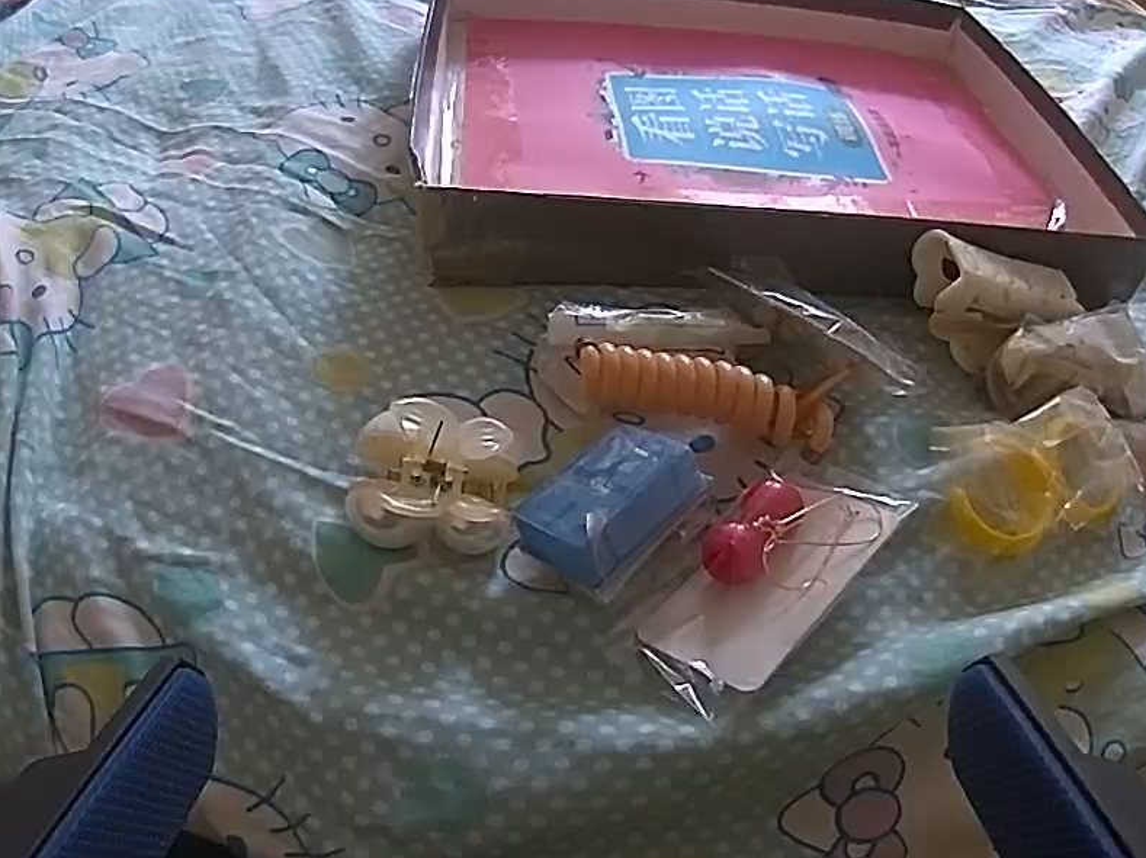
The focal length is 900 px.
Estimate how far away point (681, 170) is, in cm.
35.8
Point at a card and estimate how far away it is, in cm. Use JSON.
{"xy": [754, 532], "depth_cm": 22.5}
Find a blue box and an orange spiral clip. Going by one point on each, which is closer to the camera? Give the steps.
Blue box: pixel (609, 503), depth ≈ 22.0 cm
Orange spiral clip: pixel (703, 379), depth ≈ 24.9 cm
Compare the depths: 22.0 < 24.9
Answer: blue box
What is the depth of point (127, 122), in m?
0.37
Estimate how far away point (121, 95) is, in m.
0.39
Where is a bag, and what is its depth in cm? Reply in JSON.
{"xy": [1016, 503], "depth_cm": 24.7}
